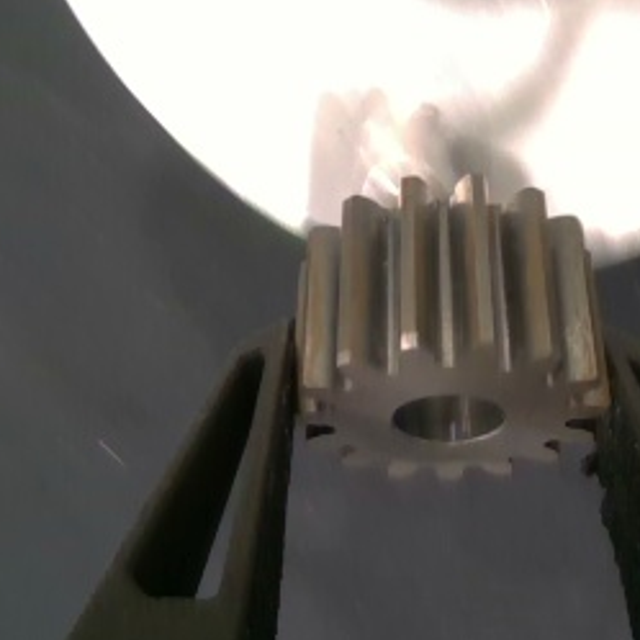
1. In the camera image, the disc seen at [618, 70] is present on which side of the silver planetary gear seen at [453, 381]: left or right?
right
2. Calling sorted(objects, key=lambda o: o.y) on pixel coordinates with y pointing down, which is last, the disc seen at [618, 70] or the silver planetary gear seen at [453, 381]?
the silver planetary gear
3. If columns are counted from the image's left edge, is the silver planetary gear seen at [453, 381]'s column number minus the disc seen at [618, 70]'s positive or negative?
negative
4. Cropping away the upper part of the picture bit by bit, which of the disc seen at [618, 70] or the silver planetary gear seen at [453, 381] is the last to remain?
the silver planetary gear
